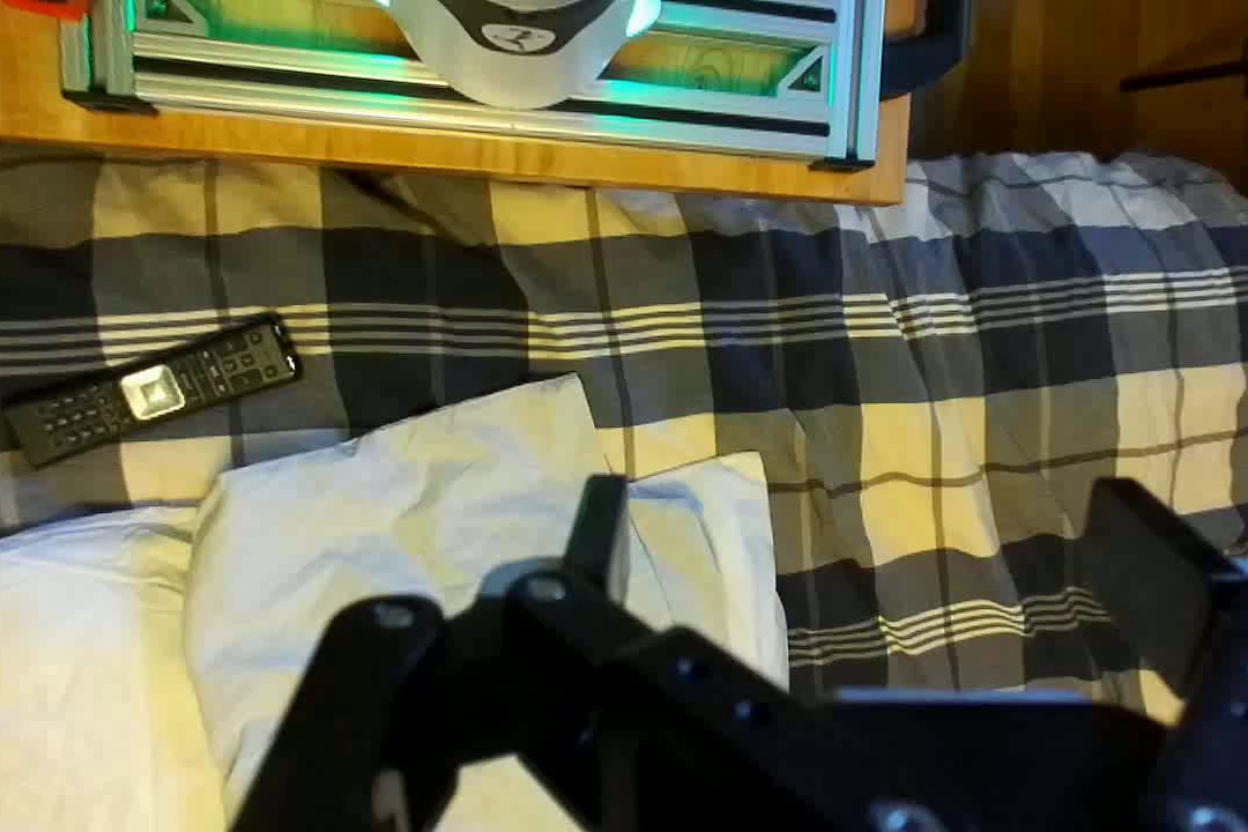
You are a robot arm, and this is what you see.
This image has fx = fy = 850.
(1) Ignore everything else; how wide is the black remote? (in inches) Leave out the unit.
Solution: 1.8
